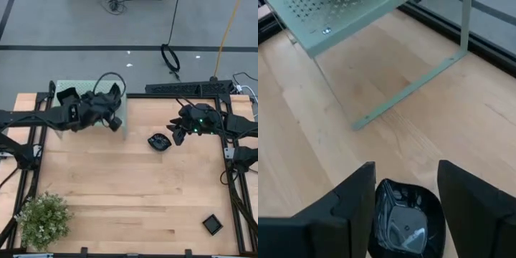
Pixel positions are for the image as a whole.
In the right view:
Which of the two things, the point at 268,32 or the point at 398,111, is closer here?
the point at 398,111

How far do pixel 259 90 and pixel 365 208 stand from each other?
46.8 centimetres

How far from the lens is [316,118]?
15.16 inches

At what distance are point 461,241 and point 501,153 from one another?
234 mm

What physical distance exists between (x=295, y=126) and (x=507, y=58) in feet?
1.13

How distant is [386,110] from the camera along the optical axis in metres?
0.36

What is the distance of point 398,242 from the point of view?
234 mm

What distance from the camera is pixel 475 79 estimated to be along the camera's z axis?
354 mm

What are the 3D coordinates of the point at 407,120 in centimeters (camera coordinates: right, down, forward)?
(3.0, -1.3, 34.2)

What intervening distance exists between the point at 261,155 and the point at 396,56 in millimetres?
287

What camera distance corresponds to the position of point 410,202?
255 mm

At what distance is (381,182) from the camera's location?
27.3cm

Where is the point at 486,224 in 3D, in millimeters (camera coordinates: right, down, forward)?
(28, 26, 65)

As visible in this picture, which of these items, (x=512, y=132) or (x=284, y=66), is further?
(x=284, y=66)

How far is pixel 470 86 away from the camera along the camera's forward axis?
0.35 meters

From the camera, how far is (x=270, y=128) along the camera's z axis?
1.297ft

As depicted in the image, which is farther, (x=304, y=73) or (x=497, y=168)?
(x=304, y=73)
